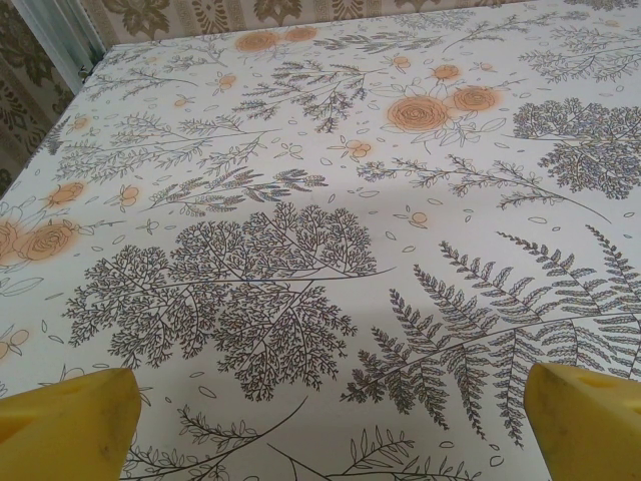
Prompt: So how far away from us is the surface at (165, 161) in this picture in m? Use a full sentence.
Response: From the look of it, the surface at (165, 161) is 0.260 m from the camera.

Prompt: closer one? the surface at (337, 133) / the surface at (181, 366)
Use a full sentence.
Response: Measured from the camera, the closer of the surface at (337, 133) and the surface at (181, 366) is the surface at (181, 366).

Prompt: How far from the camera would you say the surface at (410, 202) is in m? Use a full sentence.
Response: The estimated depth of the surface at (410, 202) from the camera is 0.214 m.

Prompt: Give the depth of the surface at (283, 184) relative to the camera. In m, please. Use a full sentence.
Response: The camera is separated from the surface at (283, 184) by 0.234 m.

